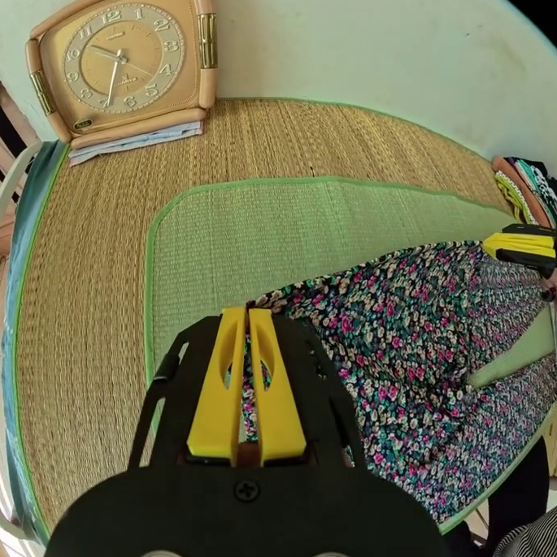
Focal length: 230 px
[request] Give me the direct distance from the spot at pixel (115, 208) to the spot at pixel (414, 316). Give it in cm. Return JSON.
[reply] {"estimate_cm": 55.9}
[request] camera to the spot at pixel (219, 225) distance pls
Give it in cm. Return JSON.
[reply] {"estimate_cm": 36.5}
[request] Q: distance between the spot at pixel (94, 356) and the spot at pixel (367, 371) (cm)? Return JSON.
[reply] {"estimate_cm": 41.1}
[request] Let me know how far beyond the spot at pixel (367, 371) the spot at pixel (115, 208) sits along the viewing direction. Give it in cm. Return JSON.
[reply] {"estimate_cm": 5.2}
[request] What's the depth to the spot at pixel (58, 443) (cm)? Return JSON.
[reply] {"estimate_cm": 19.0}
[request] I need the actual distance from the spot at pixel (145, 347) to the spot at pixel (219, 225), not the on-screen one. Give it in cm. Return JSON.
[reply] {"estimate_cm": 22.2}
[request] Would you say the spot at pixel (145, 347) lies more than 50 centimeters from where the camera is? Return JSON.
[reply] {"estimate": false}
